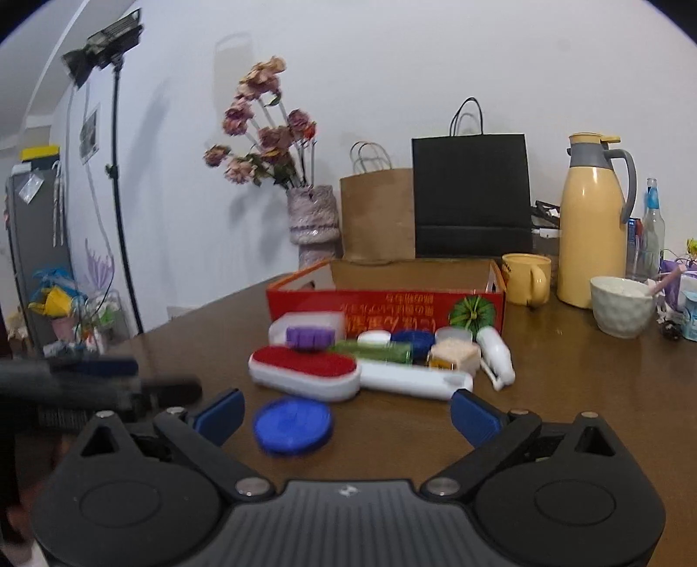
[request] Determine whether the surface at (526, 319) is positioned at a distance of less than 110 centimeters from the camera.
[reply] yes
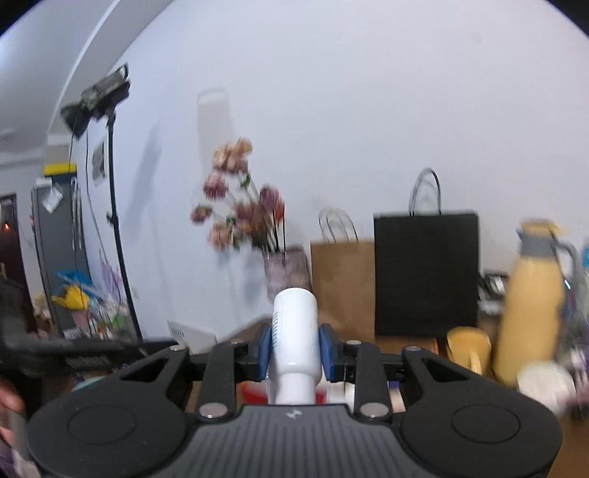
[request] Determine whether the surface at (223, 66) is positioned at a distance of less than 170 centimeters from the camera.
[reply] yes
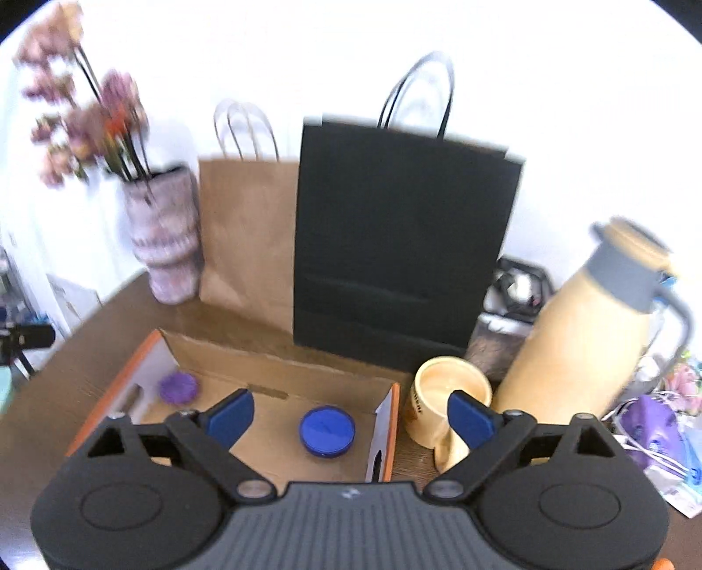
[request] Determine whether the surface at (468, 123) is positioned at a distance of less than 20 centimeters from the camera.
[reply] no
